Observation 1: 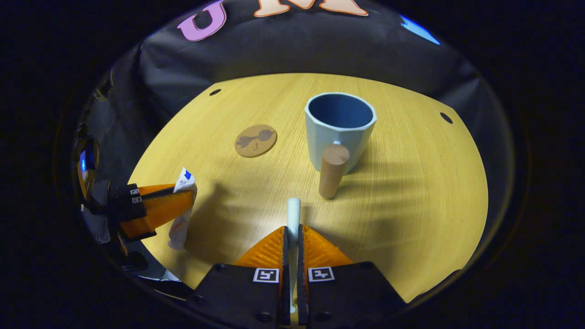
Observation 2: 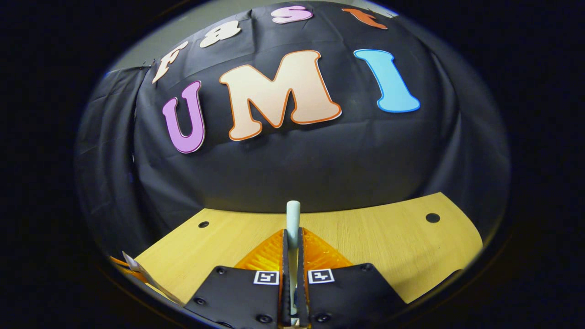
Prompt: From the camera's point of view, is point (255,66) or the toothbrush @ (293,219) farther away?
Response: Point (255,66)

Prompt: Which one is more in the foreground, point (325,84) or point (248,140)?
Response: Point (325,84)

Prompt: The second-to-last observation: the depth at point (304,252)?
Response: 9.1 cm

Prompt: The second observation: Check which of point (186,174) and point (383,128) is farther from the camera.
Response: Point (186,174)

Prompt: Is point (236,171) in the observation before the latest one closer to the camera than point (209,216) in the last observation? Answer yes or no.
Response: Yes

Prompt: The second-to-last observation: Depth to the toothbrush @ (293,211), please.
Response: 14.3 cm

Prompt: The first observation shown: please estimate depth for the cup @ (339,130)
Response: 12.4 cm

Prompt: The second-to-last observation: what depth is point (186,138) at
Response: 32.3 cm

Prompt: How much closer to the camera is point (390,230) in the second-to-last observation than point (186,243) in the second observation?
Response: 22.0 cm

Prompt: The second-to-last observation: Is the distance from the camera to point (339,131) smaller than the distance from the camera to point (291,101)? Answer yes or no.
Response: Yes

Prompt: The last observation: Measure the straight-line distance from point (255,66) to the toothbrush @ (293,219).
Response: 55.9 cm

